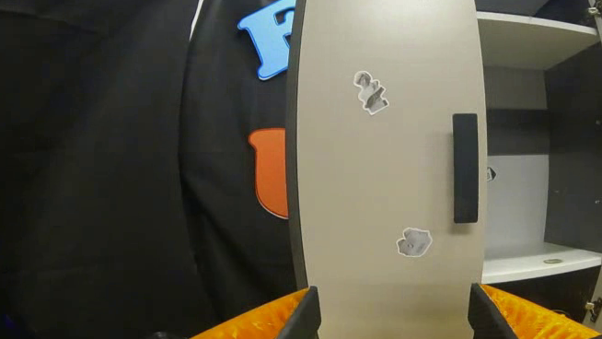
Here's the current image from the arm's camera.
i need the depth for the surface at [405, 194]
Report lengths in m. About 0.333m
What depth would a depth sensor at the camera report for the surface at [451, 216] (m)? About 0.315m
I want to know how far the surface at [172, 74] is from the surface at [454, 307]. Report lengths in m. About 0.948m
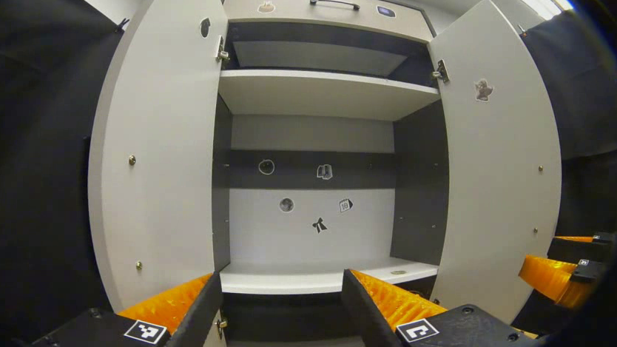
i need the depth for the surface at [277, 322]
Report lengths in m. About 0.473m
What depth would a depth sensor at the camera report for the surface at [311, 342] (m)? About 0.429m
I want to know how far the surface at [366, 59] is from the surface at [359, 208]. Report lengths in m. About 0.467m
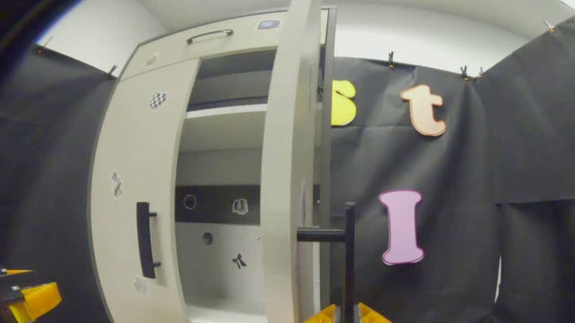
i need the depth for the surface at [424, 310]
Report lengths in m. About 0.706m
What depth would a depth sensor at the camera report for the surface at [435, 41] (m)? About 1.014m
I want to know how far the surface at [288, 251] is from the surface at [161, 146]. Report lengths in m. About 0.407m
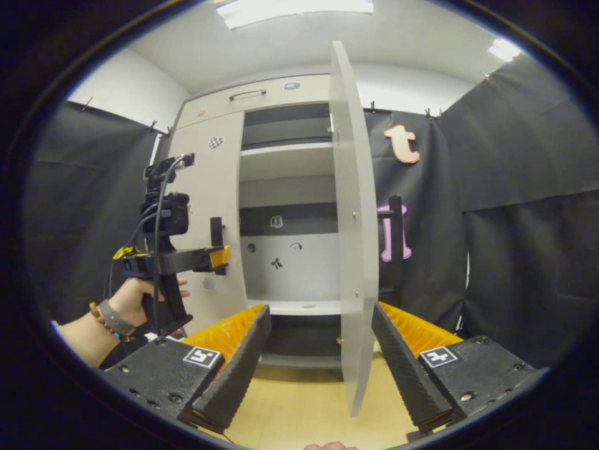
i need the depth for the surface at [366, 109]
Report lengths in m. About 0.968m
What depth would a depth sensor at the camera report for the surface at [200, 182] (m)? About 0.467m
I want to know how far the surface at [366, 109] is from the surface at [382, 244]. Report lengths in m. About 0.907m
